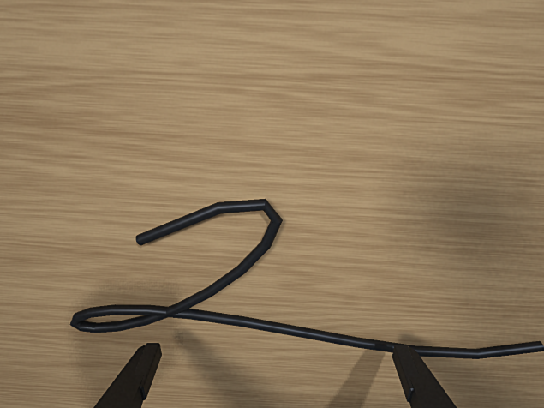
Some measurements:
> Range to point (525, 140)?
0.114 m
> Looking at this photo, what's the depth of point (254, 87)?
0.111 m
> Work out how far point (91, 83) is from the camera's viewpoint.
0.113 m
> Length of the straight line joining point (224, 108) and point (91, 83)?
0.042 m
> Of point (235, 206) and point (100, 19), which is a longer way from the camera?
Point (235, 206)
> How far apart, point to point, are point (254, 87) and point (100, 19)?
0.047 m
